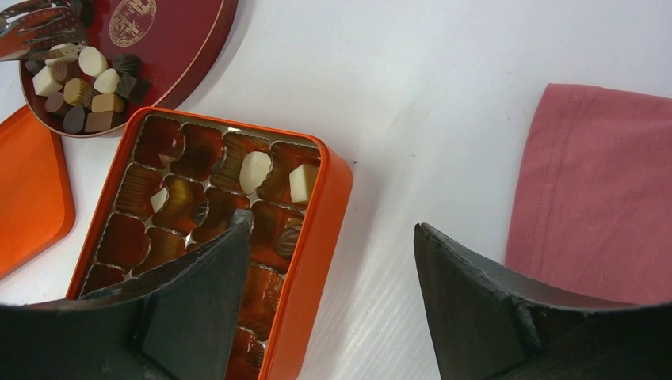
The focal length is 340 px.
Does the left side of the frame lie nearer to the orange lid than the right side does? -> Yes
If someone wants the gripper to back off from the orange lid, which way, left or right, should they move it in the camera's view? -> Right
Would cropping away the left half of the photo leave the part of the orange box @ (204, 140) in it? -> No
